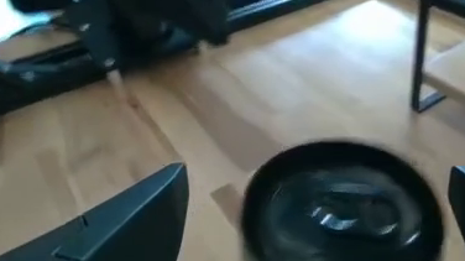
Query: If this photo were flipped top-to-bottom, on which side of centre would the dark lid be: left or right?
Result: right
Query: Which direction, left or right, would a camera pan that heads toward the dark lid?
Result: right
